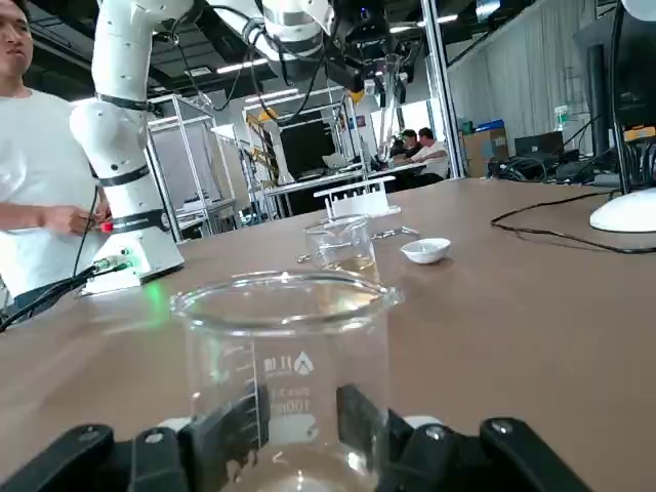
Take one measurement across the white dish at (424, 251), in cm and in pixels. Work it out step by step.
Actual size ≈ 5.9 cm
Edge pixels: (405, 254), (449, 248)
Size in pixels = √((449 − 405)² + (254 − 248)²) = 44 px
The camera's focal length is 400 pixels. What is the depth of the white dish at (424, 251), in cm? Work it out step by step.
Distance = focal length × actual size ÷ size in pixels = 400 × 5.9 ÷ 44 = 53.6 cm
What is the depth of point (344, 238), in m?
0.42
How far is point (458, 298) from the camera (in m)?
0.41
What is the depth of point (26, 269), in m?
1.13
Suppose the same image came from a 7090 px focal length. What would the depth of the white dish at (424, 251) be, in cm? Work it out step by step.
Distance = focal length × actual size ÷ size in pixels = 7090 × 5.9 ÷ 44 = 950.7 cm
